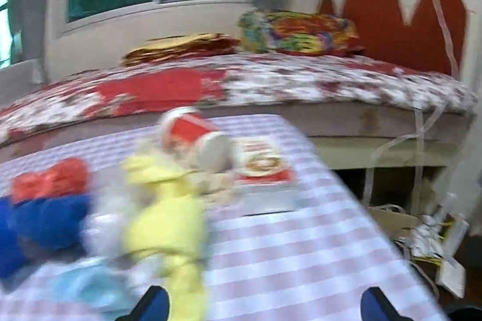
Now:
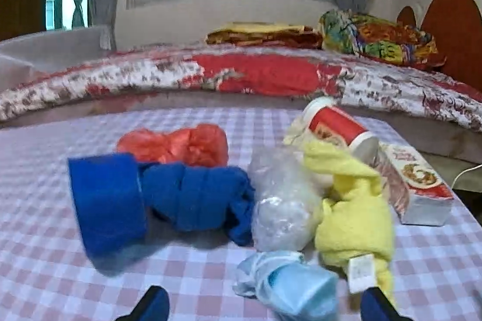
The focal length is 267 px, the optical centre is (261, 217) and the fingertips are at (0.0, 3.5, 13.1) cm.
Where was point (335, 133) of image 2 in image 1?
[183, 140]
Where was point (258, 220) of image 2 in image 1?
[80, 235]
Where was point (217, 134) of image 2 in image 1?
[77, 166]
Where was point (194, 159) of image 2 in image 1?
[61, 191]
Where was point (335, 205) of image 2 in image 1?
[141, 211]
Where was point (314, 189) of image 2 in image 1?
[134, 199]
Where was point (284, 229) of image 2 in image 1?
[98, 239]
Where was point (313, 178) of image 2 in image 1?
[135, 189]
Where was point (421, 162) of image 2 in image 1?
[276, 149]
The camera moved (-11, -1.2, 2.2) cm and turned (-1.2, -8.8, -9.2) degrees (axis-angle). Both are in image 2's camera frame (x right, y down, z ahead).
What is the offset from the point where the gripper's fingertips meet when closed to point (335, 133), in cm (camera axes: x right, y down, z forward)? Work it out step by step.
In image 1: (183, 140)
Lens distortion: too large to triangulate
Depth ≈ 27.4 cm
Right of the camera ≈ 8.1 cm
Down from the camera ≈ -9.2 cm
From the fingertips = (right, down, depth) - fingertips = (8.1, -9.2, 27.4) - (0.0, 3.5, 13.1) = (8.1, -12.7, 14.3) cm
Would the fingertips close on that exact spot? no
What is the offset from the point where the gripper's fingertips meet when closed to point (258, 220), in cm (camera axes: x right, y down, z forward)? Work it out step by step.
In image 1: (80, 235)
Lens distortion: too large to triangulate
Depth ≈ 17.7 cm
Right of the camera = (x - centre x) * depth / focal length = (258 - 261) * 17.7 / 267 = -0.2 cm
Down from the camera = (y - centre y) * depth / focal length = (220 - 217) * 17.7 / 267 = 0.2 cm
From the fingertips = (right, down, depth) - fingertips = (-0.2, 0.2, 17.7) - (0.0, 3.5, 13.1) = (-0.2, -3.3, 4.6) cm
Would the fingertips close on that exact spot? no
